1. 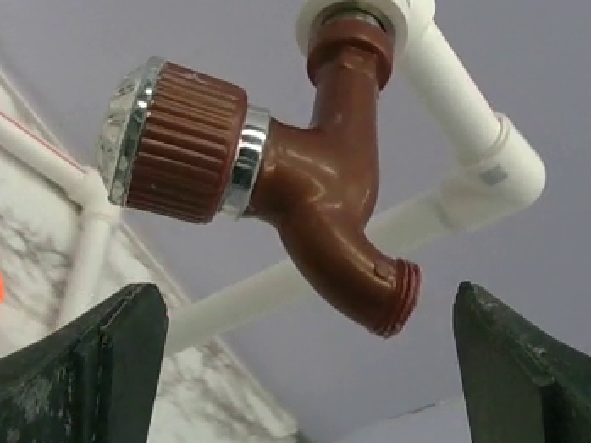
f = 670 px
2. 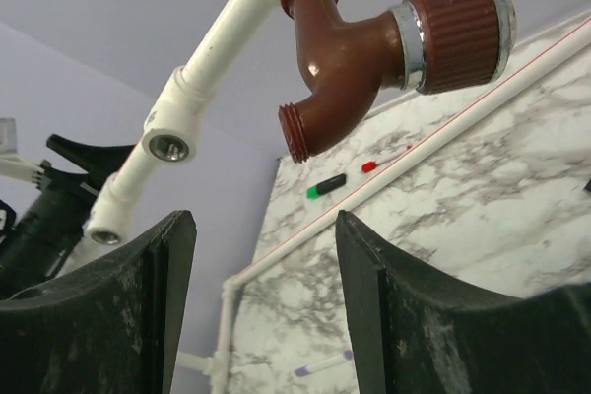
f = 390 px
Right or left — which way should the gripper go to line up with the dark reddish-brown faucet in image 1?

Left

